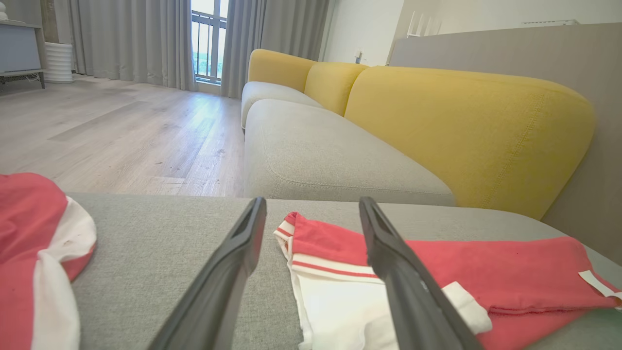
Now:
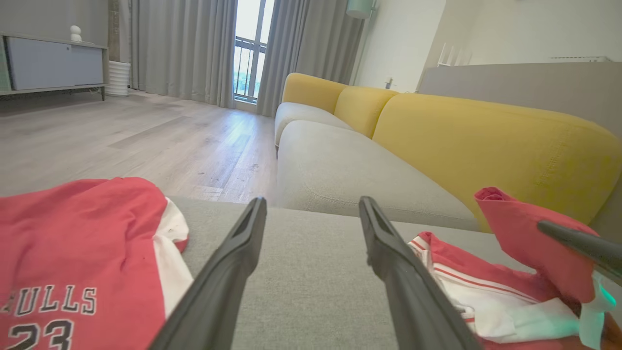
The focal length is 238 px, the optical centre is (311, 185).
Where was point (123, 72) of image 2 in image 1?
[64, 54]
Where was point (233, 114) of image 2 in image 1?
[196, 97]
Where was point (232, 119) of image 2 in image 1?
[194, 102]
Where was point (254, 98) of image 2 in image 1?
[218, 79]
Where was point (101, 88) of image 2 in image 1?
[39, 74]
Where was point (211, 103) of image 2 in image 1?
[170, 86]
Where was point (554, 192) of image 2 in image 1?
[529, 160]
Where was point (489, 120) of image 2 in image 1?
[462, 89]
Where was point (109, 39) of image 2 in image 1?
[43, 16]
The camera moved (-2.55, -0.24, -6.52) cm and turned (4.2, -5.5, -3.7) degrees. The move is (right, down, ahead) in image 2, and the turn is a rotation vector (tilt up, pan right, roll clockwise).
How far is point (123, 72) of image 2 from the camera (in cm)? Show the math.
Same point in image 1: (64, 54)
Lens distortion: too large to triangulate
Depth by eye ≈ 242.1 cm
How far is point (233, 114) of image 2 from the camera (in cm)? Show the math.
Same point in image 1: (196, 97)
Lens distortion: small
Corrected for the turn = (196, 97) rotated by (-4.2, 5.5, 3.7) degrees = (230, 113)
Shift in x = 230 − 233 = -3 px, too small to triangulate
Depth by eye ≈ 302.3 cm
